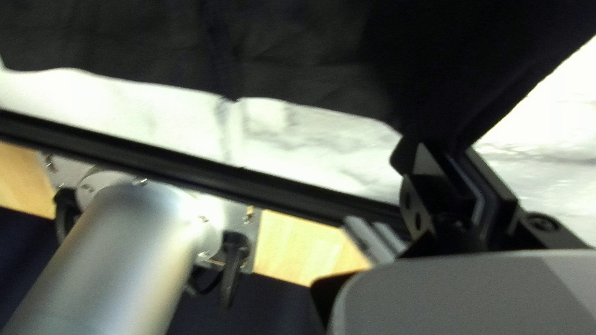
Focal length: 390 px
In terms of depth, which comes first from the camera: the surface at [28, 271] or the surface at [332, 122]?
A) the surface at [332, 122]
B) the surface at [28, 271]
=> A)
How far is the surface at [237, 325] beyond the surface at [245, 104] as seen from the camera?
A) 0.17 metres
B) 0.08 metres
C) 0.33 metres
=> C)
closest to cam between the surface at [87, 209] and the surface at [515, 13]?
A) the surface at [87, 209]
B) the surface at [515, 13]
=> B)
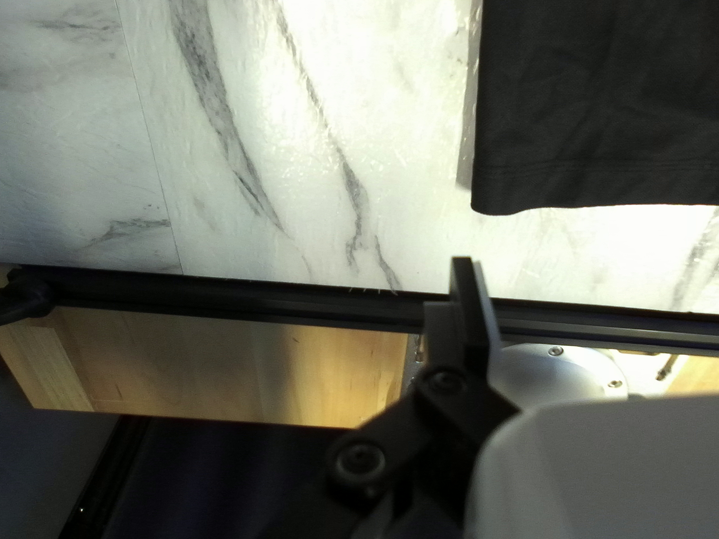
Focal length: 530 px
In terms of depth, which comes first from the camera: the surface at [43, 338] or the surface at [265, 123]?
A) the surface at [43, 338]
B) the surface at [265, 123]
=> B)
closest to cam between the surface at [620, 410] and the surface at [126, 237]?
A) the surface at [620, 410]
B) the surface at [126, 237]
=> A)
